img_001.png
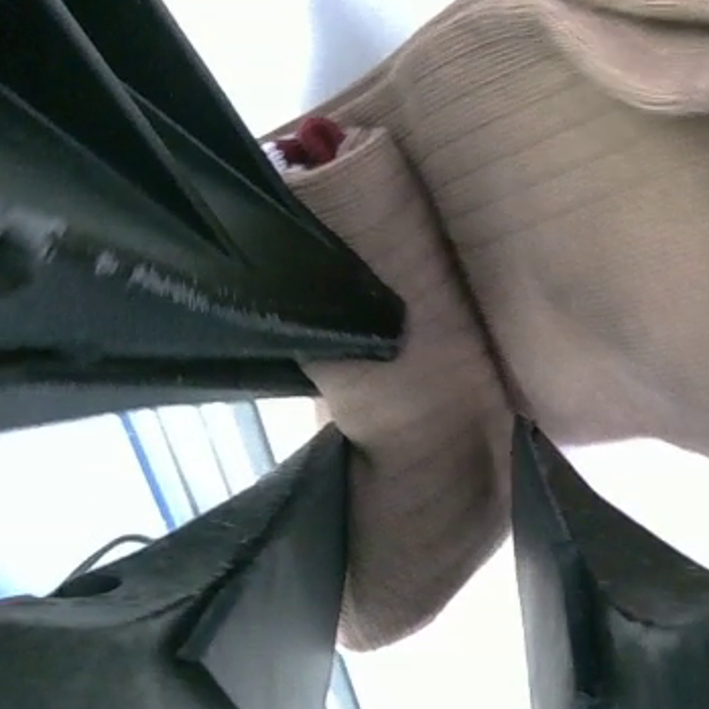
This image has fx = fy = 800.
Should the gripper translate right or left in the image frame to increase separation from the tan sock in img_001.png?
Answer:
left
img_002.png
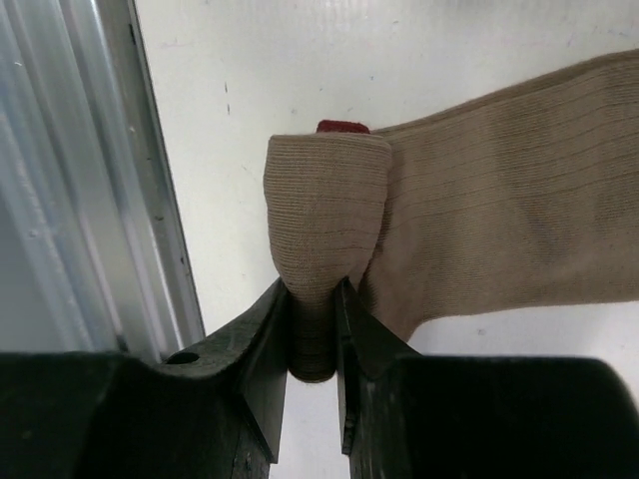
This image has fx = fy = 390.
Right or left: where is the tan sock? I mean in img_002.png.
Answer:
right
